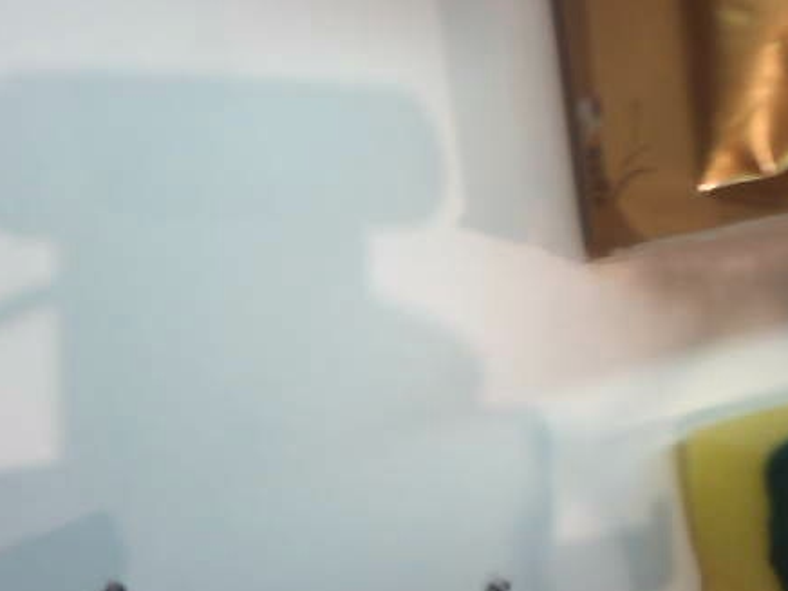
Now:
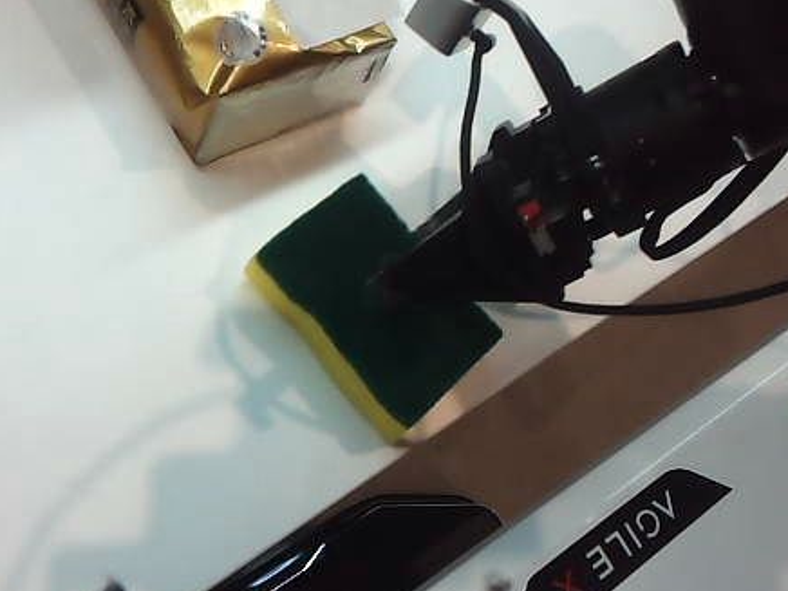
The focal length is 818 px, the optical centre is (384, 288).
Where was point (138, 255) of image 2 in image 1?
[435, 426]
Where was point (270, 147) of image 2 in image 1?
[716, 256]
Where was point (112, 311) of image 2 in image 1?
[355, 545]
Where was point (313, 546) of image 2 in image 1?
out of view
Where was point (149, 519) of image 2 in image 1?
out of view
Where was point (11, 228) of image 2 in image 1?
[212, 297]
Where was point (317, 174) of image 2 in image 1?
[772, 335]
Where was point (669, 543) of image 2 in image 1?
out of view
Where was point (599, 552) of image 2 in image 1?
out of view
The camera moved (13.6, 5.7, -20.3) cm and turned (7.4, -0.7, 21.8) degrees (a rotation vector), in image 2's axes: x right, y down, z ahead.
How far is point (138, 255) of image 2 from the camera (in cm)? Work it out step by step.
Match in image 1: (435, 426)
Lens distortion: small
Corrected for the turn = (435, 426) rotated by (-7.4, 0.7, -21.8) degrees = (516, 503)
Disparity in x = 516 - 138 = 378 px
Pixels from centre = 516 - 384 = 132 px
Depth = (focal length * move right - pixels from centre * move ahead) / disparity = (818 * 13.6 - 132 * (-20.3)) / 378 = (11124.8 - (-2679.6)) / 378 = 13804.4 / 378 = 36.5 cm
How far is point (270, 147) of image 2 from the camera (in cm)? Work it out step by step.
Match in image 1: (716, 256)
Lens distortion: small
Corrected for the turn = (716, 256) rotated by (-7.4, 0.7, -21.8) degrees = (709, 236)
Disparity in x = 709 - 270 = 439 px
Pixels from centre = 709 - 384 = 325 px
Depth = (focal length * move right - pixels from centre * move ahead) / disparity = (818 * 13.6 - 325 * (-20.3)) / 439 = (11124.8 - (-6597.5)) / 439 = 17722.3 / 439 = 40.4 cm
